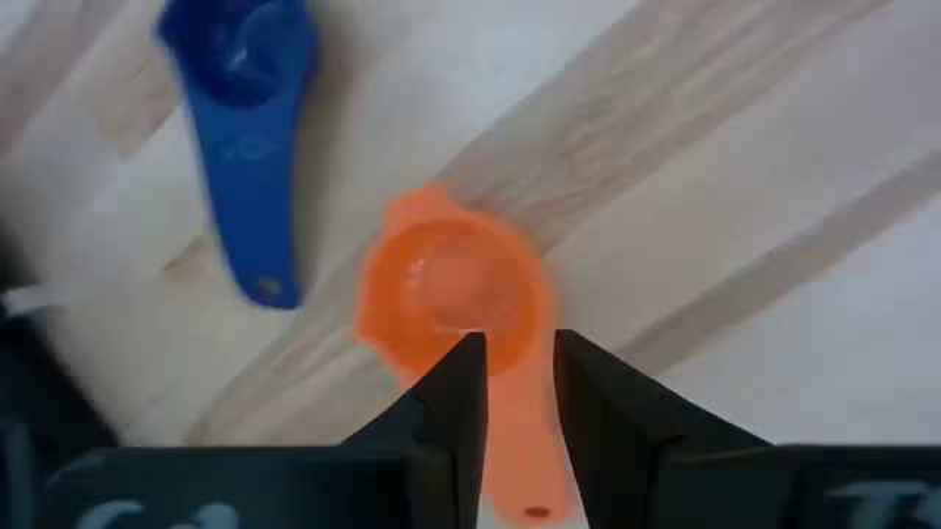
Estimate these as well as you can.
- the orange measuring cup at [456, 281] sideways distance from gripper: Left 0.7 inches
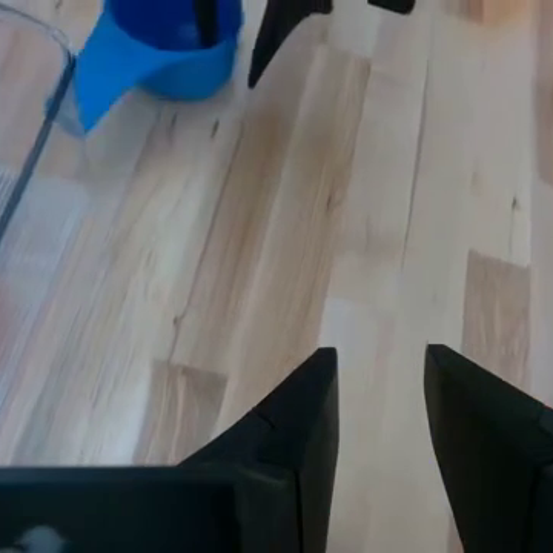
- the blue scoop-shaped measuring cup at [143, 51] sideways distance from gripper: Left 4.8 inches
